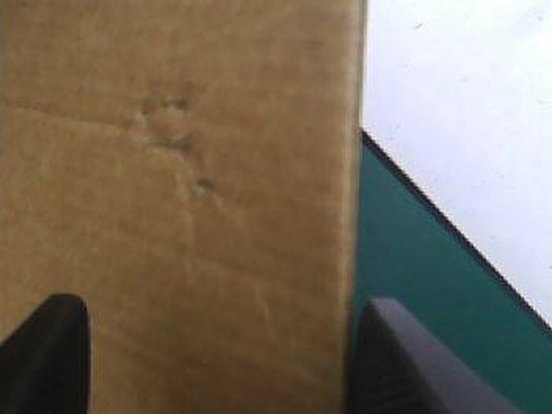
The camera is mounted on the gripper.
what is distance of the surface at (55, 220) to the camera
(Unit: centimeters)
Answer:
18.7 centimeters
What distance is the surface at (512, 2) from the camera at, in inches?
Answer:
9.0 inches
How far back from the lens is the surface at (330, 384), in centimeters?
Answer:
11.8 centimeters
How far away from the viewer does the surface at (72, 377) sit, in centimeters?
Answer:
10.9 centimeters
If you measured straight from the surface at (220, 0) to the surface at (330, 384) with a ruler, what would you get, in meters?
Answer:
0.063 meters
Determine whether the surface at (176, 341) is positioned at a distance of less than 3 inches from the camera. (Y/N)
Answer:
N
